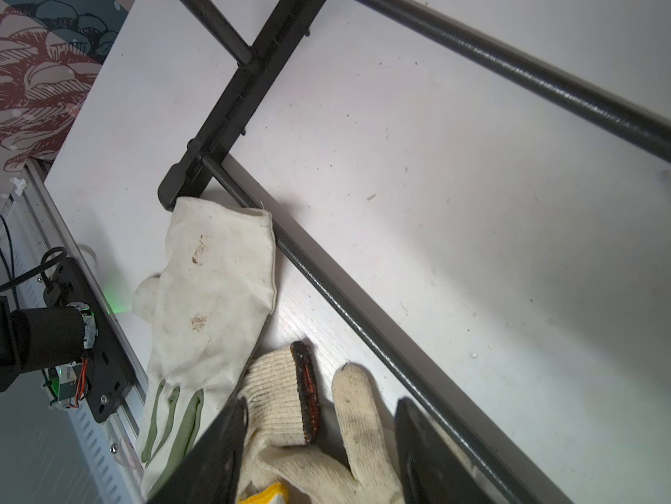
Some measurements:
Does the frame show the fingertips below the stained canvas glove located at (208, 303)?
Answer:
Yes.
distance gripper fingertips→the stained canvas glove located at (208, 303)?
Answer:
The fingertips are 8.3 in from the stained canvas glove located at (208, 303).
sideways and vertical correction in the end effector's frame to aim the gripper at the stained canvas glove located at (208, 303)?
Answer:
The sideways and vertical offset from the gripper's axis to the stained canvas glove located at (208, 303) is 4.3 in left and 3.1 in down.
